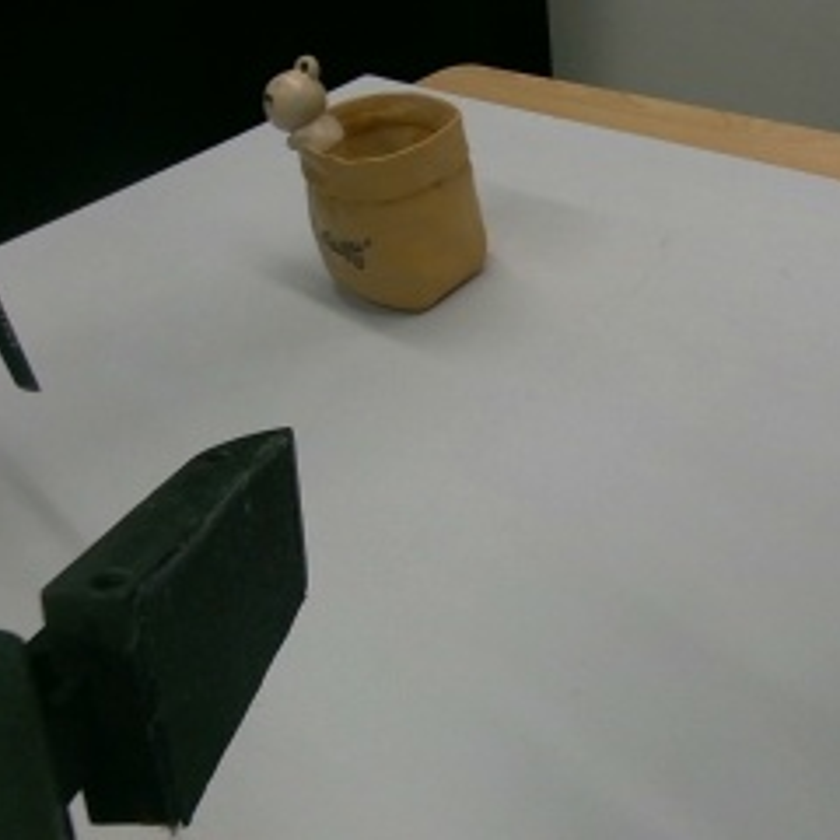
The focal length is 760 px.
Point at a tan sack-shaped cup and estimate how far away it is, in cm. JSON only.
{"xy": [386, 166], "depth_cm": 30.5}
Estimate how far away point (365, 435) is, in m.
0.295
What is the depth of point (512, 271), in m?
0.370
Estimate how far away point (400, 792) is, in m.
0.194
